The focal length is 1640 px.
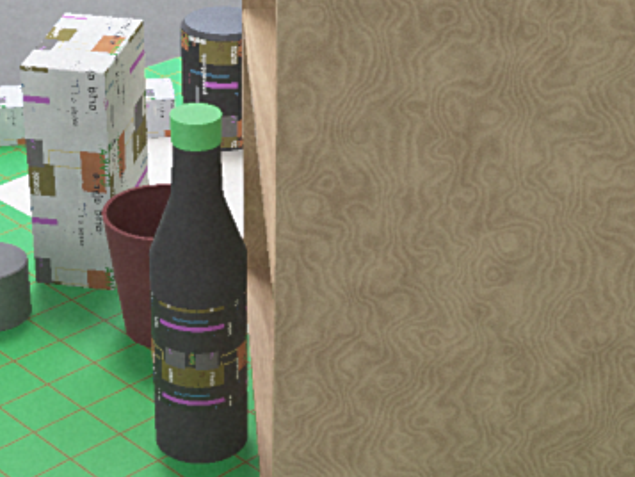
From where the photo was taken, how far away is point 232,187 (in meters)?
1.385

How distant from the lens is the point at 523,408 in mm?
841

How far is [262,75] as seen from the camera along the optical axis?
1.044 meters

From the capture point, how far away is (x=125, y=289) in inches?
45.14

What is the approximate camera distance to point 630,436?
0.856 m

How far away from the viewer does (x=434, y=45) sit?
73.9 centimetres

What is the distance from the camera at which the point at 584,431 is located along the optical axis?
85.2cm

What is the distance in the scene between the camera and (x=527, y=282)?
80.4 centimetres

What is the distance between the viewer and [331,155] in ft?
2.501

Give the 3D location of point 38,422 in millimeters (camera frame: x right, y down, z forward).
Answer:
(-183, 121, 1085)

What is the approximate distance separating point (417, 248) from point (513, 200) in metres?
0.052

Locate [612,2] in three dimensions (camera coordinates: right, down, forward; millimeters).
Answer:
(134, -107, 736)

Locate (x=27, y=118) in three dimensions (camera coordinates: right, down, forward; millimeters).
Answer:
(-206, -85, 1175)
